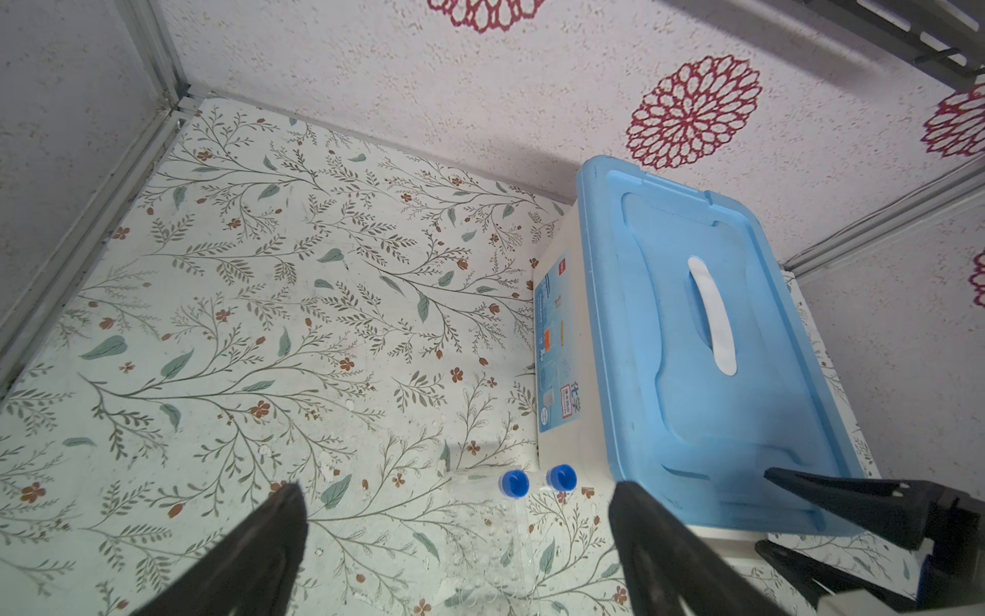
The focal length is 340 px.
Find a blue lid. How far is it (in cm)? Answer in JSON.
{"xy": [720, 407], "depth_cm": 28.0}
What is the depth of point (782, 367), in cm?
32.4
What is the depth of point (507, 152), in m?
0.583
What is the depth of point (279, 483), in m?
0.324
